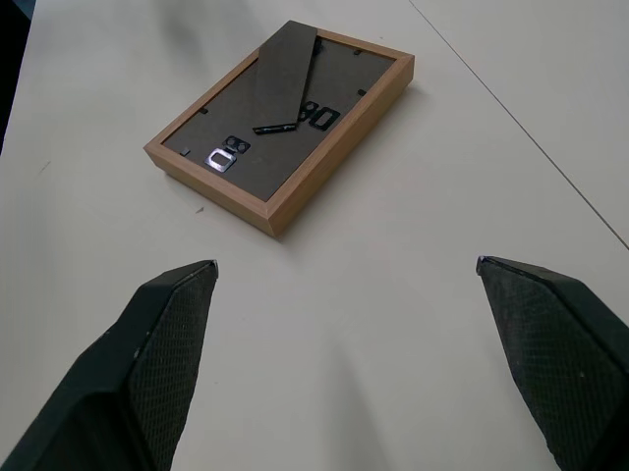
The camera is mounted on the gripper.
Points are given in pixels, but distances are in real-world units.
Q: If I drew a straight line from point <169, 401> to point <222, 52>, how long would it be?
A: 35.8 centimeters
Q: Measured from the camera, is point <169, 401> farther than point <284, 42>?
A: Nope
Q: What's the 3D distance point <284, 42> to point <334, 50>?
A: 4.0 centimeters
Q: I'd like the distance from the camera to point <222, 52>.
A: 36.0 centimeters
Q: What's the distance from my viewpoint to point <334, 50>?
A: 28.9 centimeters
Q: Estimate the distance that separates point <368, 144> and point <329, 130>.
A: 3.4 centimeters
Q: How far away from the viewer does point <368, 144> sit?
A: 26.6 centimeters
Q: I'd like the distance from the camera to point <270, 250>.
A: 23.8 centimeters
